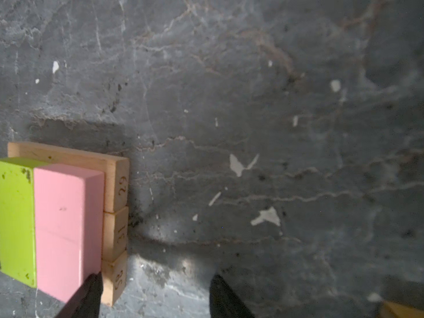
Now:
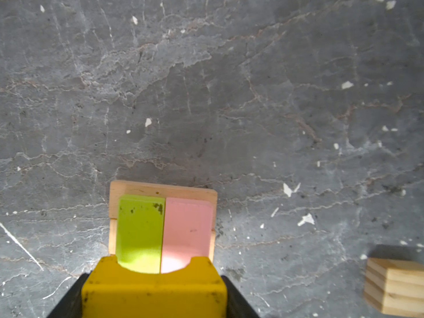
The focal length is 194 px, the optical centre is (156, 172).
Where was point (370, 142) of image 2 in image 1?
[419, 73]
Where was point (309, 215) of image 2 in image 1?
[272, 210]
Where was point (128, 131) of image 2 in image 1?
[36, 80]
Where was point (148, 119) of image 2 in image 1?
[56, 62]
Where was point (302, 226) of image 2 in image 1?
[258, 226]
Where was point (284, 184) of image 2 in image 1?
[232, 156]
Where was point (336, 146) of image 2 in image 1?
[335, 85]
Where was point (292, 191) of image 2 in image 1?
[245, 167]
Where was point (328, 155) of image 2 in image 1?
[316, 105]
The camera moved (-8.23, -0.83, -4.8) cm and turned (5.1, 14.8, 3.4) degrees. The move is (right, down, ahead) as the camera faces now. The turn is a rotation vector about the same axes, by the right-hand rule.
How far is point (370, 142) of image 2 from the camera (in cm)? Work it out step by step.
Same point in image 1: (419, 73)
Lens distortion: small, but non-square pixels can throw off triangulation
Depth ≈ 13.2 cm
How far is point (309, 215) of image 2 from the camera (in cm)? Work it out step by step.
Same point in image 1: (272, 210)
Lens distortion: small
Without the rotation = (272, 210) rotated by (-5.1, -14.8, -3.4) degrees = (216, 218)
Shift in x = 216 − 309 = -93 px
Pixels from centre = 216 − 156 = 60 px
Depth = (focal length × move right − pixels from centre × move ahead) ÷ shift = (194 × (-8.23) − 60 × (-4.8)) ÷ (-93) = (-1596.62 − (-288)) ÷ (-93) = -1308.62 ÷ (-93) = 14.1 cm
